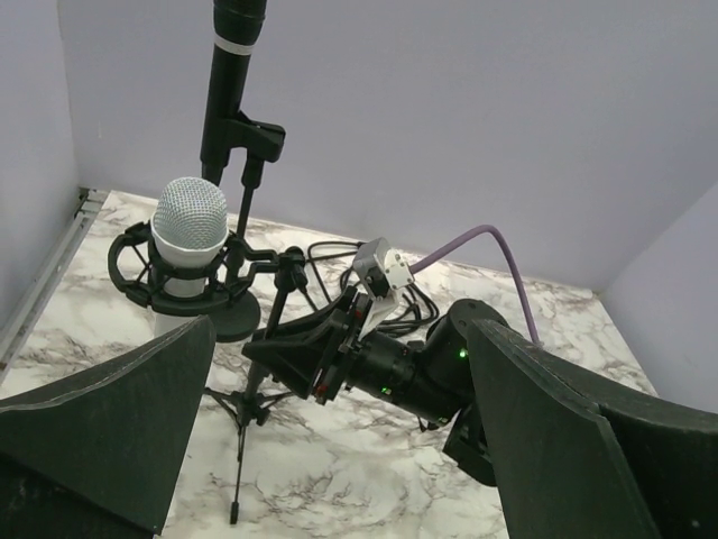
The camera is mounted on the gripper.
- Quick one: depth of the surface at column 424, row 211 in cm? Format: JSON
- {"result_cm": 89.2}
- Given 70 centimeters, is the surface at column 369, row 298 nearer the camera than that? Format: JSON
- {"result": true}
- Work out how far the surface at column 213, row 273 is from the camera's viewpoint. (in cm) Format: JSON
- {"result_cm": 32.3}
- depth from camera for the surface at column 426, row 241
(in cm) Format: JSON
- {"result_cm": 94.9}
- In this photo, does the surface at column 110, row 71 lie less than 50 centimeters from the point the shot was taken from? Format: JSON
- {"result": false}
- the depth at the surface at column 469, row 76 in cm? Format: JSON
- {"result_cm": 70.8}
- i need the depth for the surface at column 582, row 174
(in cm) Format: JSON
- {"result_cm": 86.2}
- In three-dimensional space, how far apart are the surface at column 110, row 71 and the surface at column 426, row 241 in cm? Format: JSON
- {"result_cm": 64.1}
